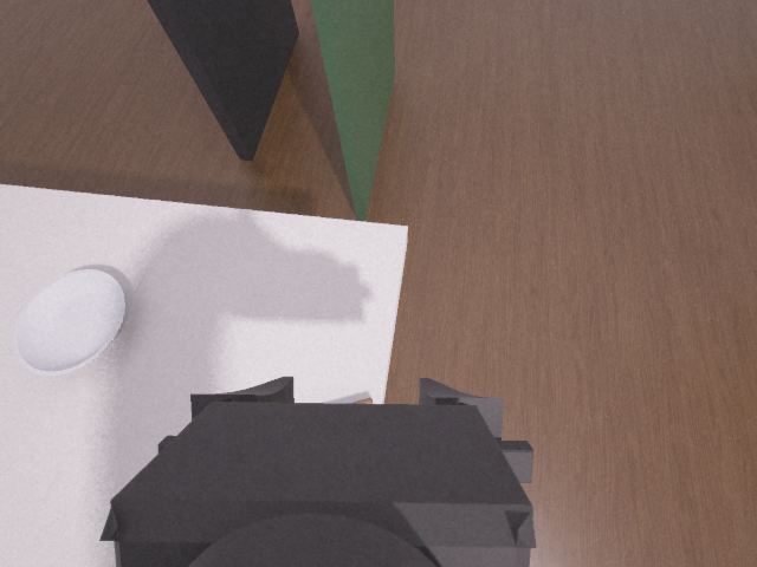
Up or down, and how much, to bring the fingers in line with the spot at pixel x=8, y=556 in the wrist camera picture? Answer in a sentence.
I'd say 14.3 centimetres down.
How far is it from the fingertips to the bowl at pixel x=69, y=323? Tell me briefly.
approx 28.2 centimetres
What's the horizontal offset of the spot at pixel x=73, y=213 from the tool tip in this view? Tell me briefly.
Maybe 28.4 centimetres left.
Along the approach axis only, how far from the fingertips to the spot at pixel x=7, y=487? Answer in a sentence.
That'd be 8.2 centimetres.
